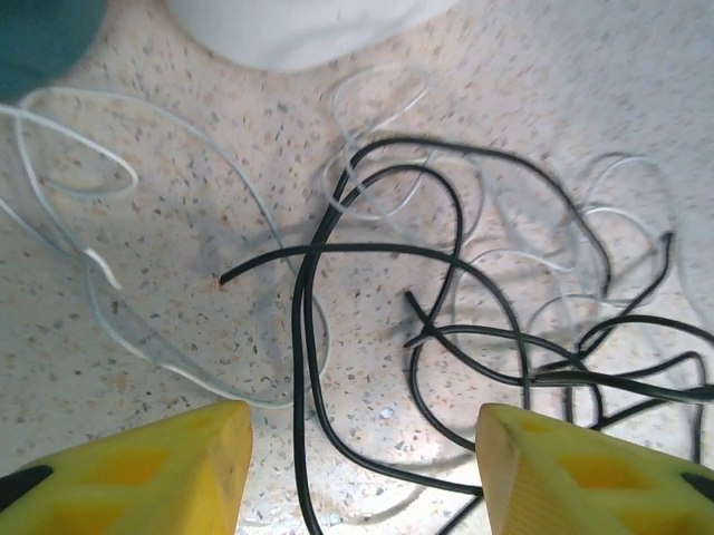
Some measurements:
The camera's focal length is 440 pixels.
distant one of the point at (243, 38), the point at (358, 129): The point at (358, 129)
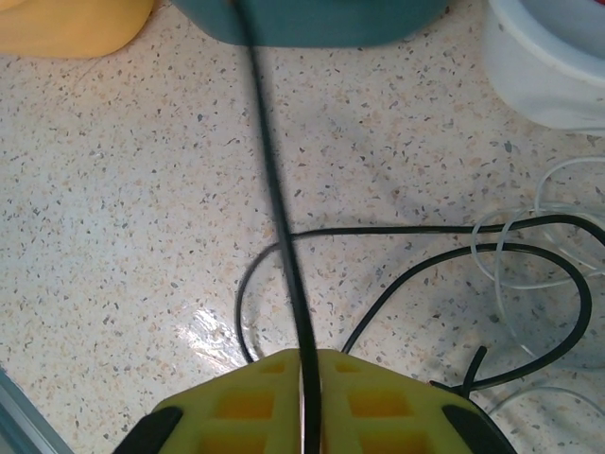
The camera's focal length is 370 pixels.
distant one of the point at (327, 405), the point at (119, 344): The point at (119, 344)
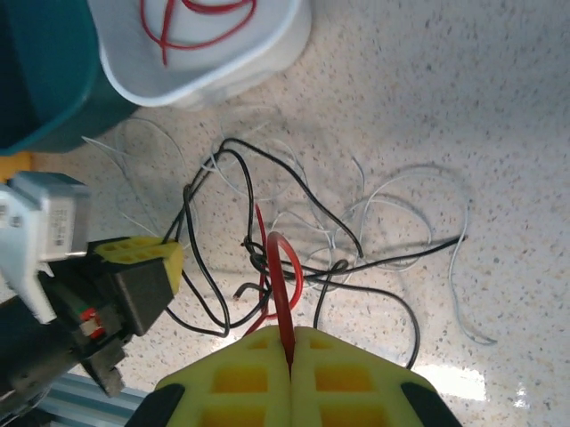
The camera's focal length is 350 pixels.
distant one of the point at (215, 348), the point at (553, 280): The point at (215, 348)
